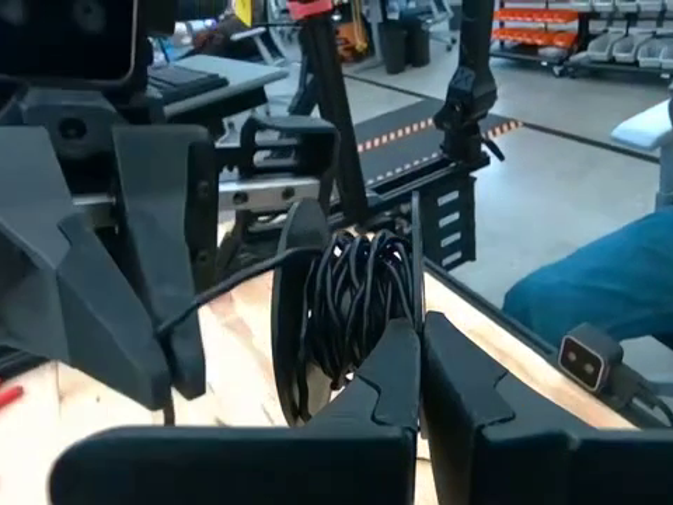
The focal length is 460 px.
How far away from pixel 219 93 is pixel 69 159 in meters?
0.943

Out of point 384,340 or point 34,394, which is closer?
point 384,340

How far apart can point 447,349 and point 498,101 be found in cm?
365.7

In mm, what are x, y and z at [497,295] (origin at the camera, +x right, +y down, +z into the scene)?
(596, 159, 1634)

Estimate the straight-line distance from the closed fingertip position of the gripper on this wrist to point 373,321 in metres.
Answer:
0.019

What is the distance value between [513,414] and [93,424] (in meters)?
0.564

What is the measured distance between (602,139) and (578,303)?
2273mm

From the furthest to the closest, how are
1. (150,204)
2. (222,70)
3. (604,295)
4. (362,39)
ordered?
1. (362,39)
2. (222,70)
3. (604,295)
4. (150,204)

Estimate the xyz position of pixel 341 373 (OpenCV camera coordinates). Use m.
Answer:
(0.002, 0.035, 0.130)

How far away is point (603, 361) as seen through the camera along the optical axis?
37.4 cm

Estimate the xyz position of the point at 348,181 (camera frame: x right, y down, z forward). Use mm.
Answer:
(20, -110, 714)

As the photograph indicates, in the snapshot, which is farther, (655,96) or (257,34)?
(257,34)

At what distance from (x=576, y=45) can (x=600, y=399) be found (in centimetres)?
377.2

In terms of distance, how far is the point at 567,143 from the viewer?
255.9cm

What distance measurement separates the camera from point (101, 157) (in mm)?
152

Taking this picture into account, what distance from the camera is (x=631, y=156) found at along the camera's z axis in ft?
7.520

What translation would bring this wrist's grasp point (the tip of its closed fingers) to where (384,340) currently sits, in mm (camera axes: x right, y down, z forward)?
(-11, -3, -21)

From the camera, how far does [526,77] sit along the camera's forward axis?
3684 millimetres

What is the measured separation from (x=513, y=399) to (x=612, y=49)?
386.9cm

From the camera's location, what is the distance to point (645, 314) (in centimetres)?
66.8

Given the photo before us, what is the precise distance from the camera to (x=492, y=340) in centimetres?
48.9

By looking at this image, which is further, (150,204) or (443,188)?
(443,188)

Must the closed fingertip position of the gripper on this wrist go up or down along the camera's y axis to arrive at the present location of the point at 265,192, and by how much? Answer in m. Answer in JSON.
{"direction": "up", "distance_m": 0.043}

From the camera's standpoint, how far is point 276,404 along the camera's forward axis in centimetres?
48.1

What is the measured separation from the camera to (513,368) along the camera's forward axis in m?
0.449

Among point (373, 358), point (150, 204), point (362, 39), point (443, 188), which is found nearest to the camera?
point (373, 358)

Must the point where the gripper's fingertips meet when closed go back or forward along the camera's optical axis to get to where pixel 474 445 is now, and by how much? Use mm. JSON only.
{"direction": "back", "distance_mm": 47}
